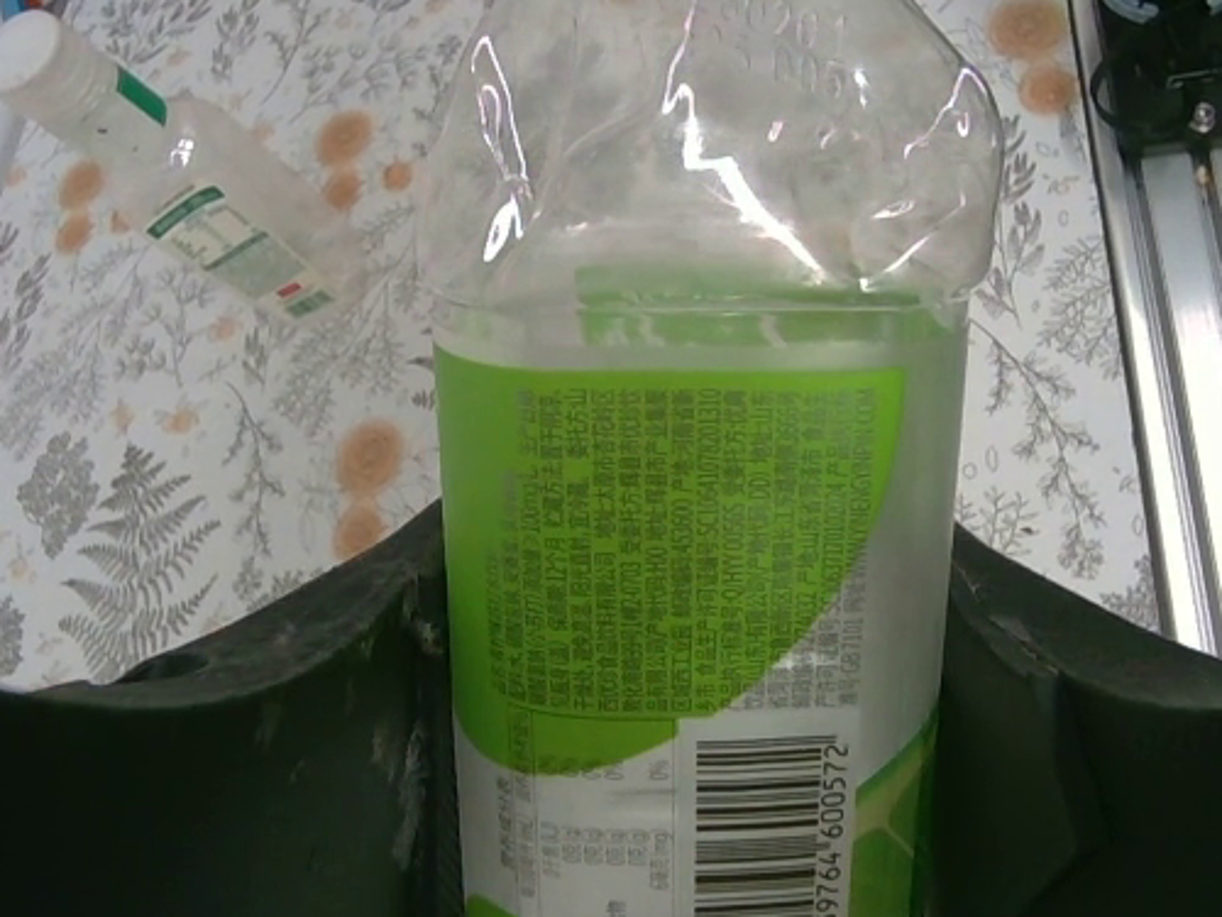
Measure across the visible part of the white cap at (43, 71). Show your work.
Actual span ≈ 4.0 cm
Edge pixels: (15, 111), (74, 30)
Span in pixels = √((74 − 15)² + (111 − 30)²) = 100 px
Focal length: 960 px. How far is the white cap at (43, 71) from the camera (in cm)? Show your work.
Depth = focal length × actual span / span in pixels = 960 × 4.0 / 100 = 38.4 cm
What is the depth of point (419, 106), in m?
0.589
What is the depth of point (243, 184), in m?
0.457
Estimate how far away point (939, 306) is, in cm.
8.3
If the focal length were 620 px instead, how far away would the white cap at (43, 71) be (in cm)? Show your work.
Depth = focal length × actual span / span in pixels = 620 × 4.0 / 100 = 24.8 cm
